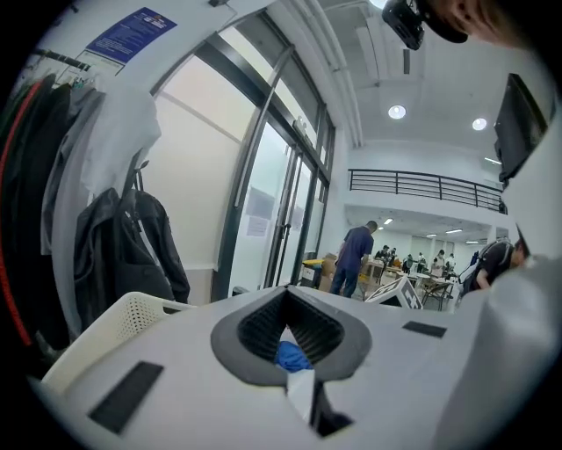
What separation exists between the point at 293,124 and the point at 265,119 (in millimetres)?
551

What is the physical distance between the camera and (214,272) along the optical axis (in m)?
1.127

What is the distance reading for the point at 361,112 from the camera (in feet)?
9.874

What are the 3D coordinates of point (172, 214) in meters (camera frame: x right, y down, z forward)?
(-0.782, -0.054, 0.784)

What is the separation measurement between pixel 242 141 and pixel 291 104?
1.323m

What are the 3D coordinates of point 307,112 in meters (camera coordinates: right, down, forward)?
(0.496, -2.193, 2.162)

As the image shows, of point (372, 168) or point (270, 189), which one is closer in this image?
point (270, 189)

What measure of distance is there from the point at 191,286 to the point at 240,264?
1.735 ft

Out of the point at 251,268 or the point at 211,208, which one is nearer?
the point at 211,208

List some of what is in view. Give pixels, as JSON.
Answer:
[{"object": "blue towel", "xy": [292, 357]}]

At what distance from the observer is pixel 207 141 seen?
89.6cm

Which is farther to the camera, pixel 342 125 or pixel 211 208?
pixel 342 125

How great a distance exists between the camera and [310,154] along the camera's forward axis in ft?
7.112

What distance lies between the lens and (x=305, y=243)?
2483mm

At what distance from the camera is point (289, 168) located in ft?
5.973

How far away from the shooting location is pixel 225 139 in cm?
101.9

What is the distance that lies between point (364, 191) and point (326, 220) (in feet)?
6.021

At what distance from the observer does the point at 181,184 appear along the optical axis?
800 millimetres
